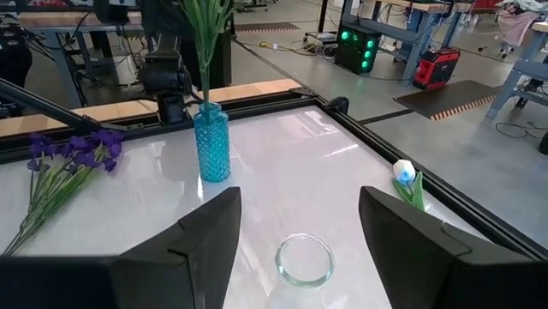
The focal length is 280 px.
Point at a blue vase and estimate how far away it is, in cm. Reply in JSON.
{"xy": [210, 130], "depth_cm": 43.4}
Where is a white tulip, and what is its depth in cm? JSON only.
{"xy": [404, 170], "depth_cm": 49.6}
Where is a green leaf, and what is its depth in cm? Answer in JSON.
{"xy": [419, 193], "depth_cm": 45.7}
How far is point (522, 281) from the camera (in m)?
0.045
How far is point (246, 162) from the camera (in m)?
0.541
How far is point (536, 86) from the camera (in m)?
2.674
